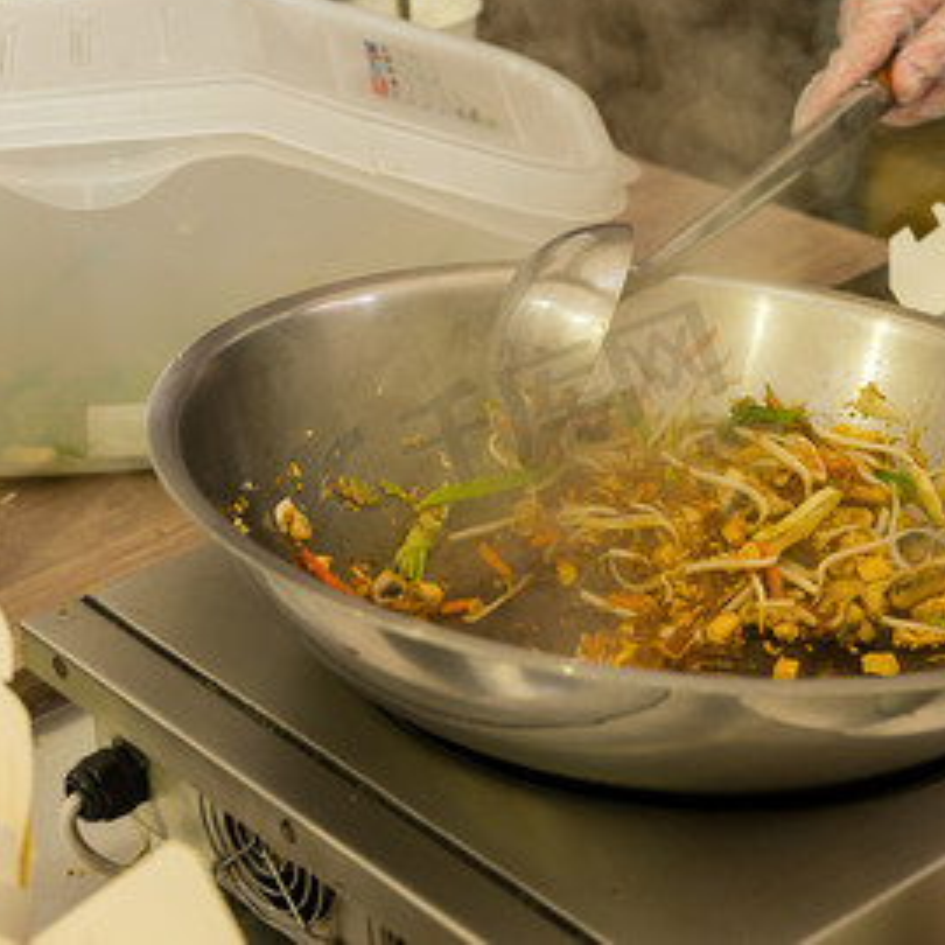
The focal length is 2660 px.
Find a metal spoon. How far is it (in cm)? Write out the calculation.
Pixel: (610, 274)
Edge pixels: (491, 383), (887, 78)
Size in the image = √((887 - 491)² + (383 - 78)²) = 500 px
True size ≈ 20.0 cm
Distance from the camera = focal length · true size / size in the image = 2660 · 20.0 / 500 = 106.4 cm
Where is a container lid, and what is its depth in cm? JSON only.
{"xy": [232, 82], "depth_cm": 113.6}
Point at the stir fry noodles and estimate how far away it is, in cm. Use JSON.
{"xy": [722, 540], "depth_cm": 102.1}
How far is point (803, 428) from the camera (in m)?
1.047
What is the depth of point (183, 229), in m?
1.150
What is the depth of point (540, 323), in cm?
105.5
